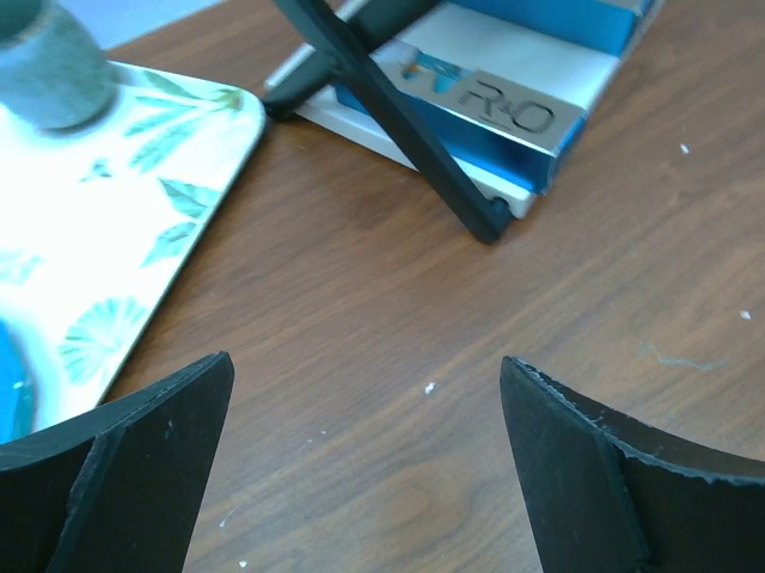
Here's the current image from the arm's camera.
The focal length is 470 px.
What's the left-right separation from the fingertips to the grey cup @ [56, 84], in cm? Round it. left: 26 centimeters
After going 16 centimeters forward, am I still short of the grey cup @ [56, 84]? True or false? true
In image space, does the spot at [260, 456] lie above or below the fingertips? below
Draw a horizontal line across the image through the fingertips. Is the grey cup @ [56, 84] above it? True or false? true
